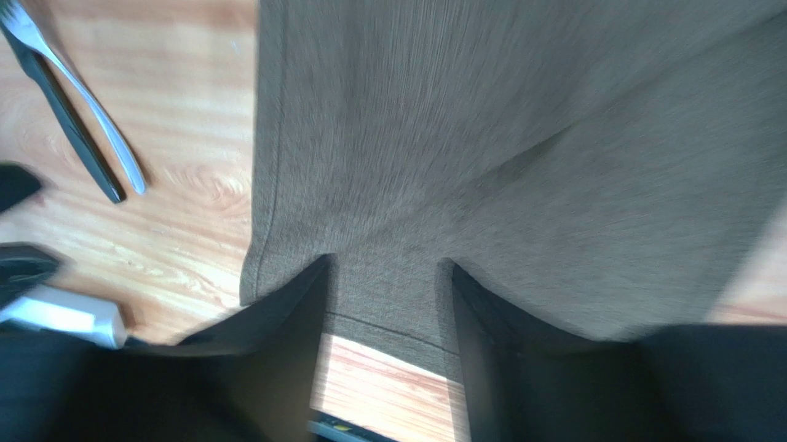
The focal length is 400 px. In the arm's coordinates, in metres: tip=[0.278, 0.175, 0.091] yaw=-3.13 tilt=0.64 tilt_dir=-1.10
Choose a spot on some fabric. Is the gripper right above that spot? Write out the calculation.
Fabric: at (537, 140)
Going straight down, the gripper lands at: (429, 213)
Gap right in the image ≈ 0.050 m
Gap up in the image ≈ 0.040 m
Image right, in the arm's axes = (cos(yaw), sin(yaw)) = (cos(-3.13), sin(-3.13)) = (-1.000, -0.012)
Image up, in the arm's axes = (-sin(yaw), cos(yaw)) = (0.012, -1.000)
Move = gap right × image right + gap up × image up = 0.050 × (-1.000, -0.012) + 0.040 × (0.012, -1.000) = (-0.050, -0.041) m
Goal = tip + move = (0.278, 0.175) + (-0.050, -0.041) = (0.228, 0.134) m
Distance to move = √((-0.050)² + (-0.041)²) = 0.065 m
Lined up (within 0.02 m)? 0.065 ≥ 0.02, so no
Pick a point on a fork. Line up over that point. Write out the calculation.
Fork: at (20, 25)
Going straight down, the gripper lands at: (429, 213)
Gap right in the image ≈ -0.265 m
Gap up in the image ≈ 0.105 m
Image right, in the arm's axes = (cos(yaw), sin(yaw)) = (cos(-3.13), sin(-3.13)) = (-1.000, -0.012)
Image up, in the arm's axes = (-sin(yaw), cos(yaw)) = (0.012, -1.000)
Move = gap right × image right + gap up × image up = -0.265 × (-1.000, -0.012) + 0.105 × (0.012, -1.000) = (0.266, -0.102) m
Goal = tip + move = (0.278, 0.175) + (0.266, -0.102) = (0.544, 0.073) m
Distance to move = √(0.266² + (-0.102)²) = 0.285 m
Lined up before the move (within 0.02 m)? 0.285 ≥ 0.02, so no
